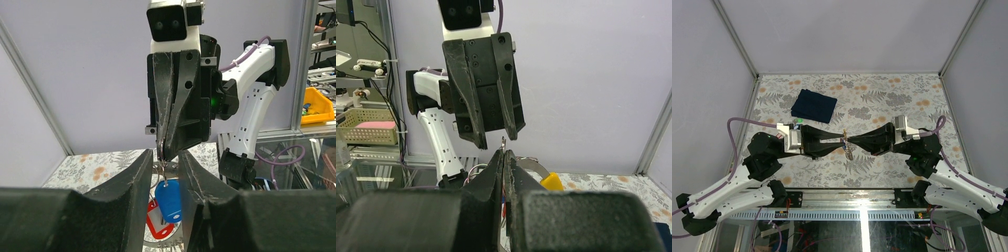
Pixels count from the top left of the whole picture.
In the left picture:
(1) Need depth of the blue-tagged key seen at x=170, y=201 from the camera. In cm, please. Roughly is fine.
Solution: 15 cm
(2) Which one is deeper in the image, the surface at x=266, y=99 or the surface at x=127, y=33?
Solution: The surface at x=127, y=33
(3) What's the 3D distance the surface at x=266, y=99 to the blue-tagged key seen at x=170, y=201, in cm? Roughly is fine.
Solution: 44 cm
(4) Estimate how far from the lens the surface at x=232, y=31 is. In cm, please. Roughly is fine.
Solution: 66 cm
